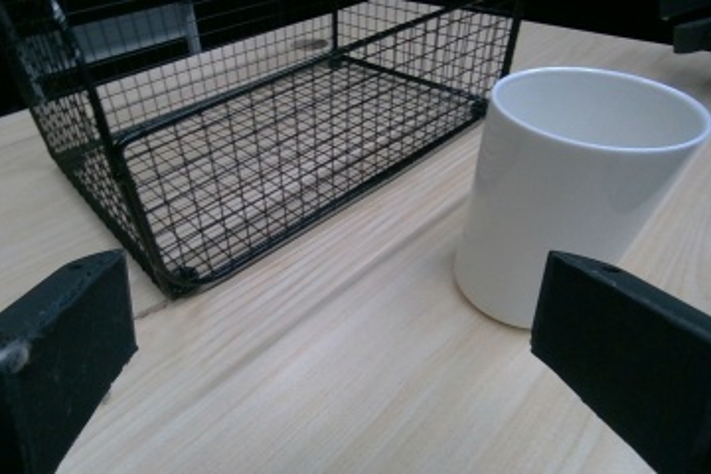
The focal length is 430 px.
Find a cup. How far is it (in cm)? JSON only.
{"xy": [575, 188], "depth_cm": 14.8}
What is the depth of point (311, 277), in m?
0.24
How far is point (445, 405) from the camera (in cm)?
17.9
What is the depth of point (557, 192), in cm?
15.2
